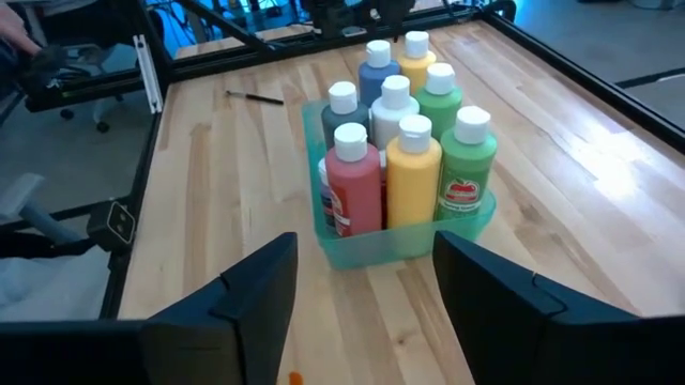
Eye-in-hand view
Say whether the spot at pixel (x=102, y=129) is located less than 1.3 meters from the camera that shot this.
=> No.
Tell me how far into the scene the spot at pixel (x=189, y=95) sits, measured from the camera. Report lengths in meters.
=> Approximately 0.696 meters.
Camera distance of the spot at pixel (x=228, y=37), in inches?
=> Approximately 33.8 inches.
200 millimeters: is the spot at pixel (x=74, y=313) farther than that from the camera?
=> Yes.
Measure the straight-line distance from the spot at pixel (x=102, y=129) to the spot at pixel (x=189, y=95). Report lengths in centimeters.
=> Approximately 190.5 centimeters.
